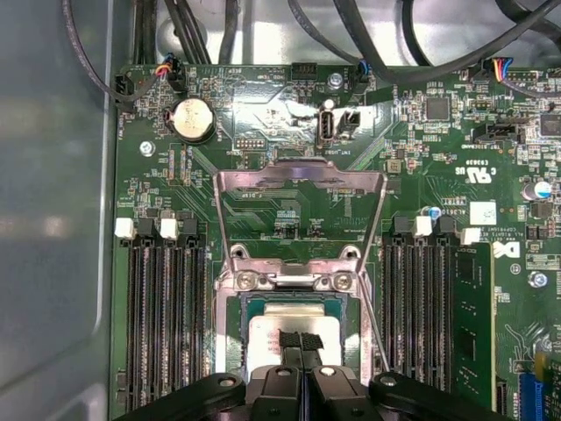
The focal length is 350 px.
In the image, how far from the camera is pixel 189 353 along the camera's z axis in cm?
17.0

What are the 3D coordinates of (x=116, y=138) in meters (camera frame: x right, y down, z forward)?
(-0.083, -0.040, 0.177)

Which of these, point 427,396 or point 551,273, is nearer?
point 427,396

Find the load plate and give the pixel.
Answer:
(264,180)

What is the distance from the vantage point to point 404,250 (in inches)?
6.72

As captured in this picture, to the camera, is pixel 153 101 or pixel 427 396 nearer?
pixel 427 396

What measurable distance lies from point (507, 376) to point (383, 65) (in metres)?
0.162

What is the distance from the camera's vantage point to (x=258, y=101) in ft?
0.581

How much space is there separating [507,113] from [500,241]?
0.066 meters

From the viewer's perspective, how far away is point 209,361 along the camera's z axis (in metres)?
0.170

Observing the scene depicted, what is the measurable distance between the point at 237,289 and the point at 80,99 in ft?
0.361

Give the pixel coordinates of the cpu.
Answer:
(267, 342)

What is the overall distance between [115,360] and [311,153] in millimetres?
142

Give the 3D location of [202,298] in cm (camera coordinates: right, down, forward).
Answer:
(-3.8, 4.1, 17.1)

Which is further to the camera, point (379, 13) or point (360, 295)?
point (379, 13)

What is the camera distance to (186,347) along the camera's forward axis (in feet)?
0.559

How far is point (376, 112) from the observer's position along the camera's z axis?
6.95 inches

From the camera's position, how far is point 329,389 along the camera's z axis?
0.099 meters

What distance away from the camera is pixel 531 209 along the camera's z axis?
173 millimetres
